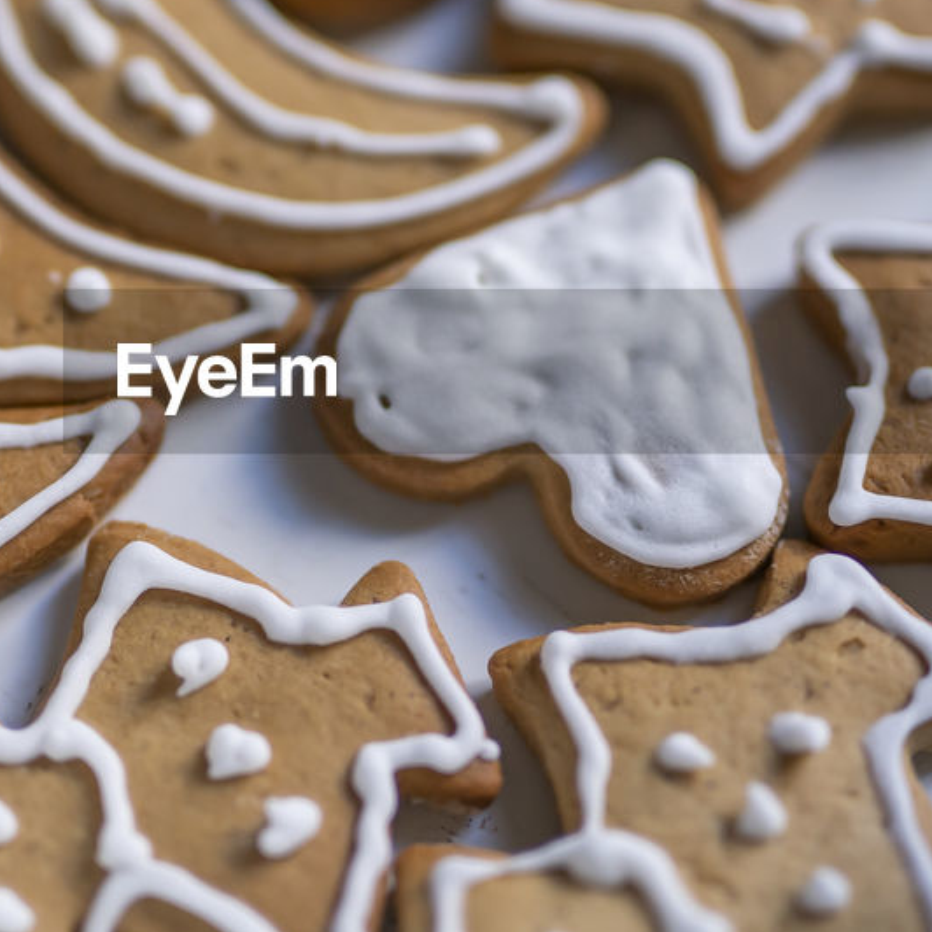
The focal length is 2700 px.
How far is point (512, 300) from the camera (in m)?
0.28
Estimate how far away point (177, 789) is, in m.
0.26
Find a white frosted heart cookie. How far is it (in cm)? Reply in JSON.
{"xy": [577, 384], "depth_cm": 27.4}
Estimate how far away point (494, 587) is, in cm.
27.6
